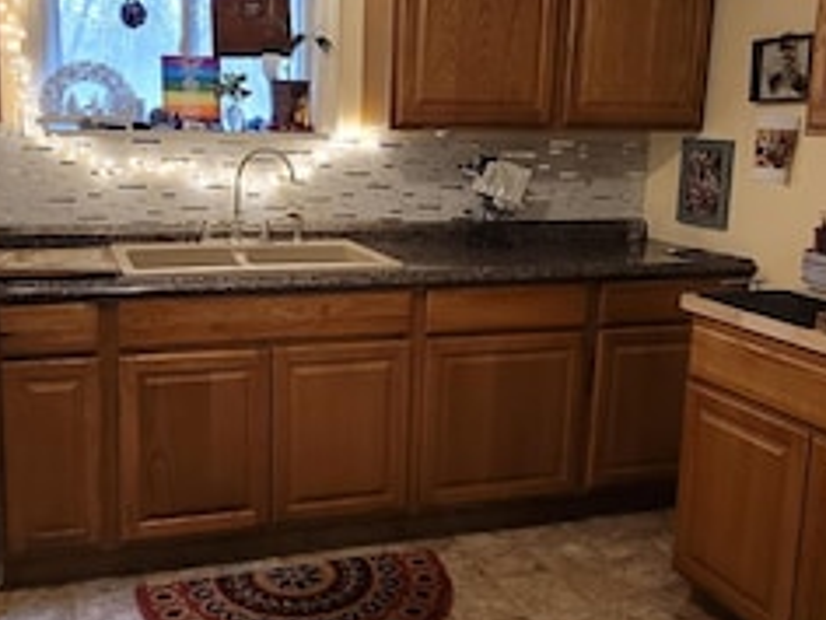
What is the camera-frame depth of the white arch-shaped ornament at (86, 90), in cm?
296.1
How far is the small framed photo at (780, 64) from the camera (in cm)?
292.8
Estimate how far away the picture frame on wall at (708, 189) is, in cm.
330.9
